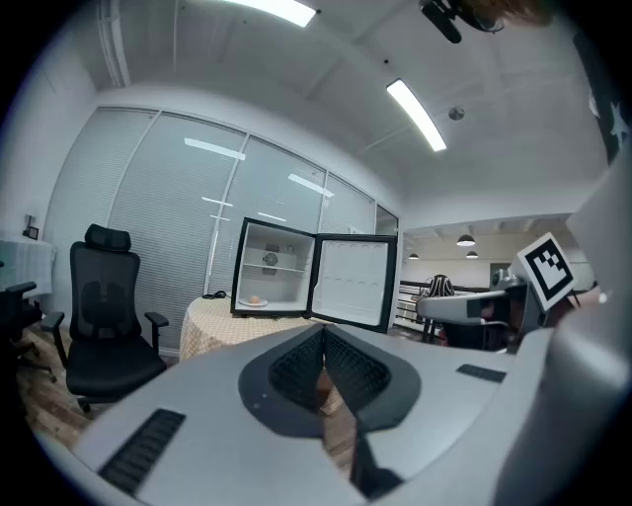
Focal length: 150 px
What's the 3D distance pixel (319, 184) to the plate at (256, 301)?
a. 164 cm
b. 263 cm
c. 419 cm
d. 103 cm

a. 164 cm

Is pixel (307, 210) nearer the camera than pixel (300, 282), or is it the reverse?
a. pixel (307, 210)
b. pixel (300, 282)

b. pixel (300, 282)

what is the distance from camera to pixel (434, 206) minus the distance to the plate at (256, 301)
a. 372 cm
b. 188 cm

b. 188 cm

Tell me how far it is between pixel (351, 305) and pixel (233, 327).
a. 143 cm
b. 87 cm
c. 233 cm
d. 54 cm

d. 54 cm

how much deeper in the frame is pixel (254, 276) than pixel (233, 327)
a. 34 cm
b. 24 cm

a. 34 cm

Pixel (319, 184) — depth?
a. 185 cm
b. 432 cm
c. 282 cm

a. 185 cm

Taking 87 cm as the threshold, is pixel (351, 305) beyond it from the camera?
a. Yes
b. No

b. No

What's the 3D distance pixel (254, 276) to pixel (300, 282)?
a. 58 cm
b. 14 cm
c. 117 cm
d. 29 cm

d. 29 cm

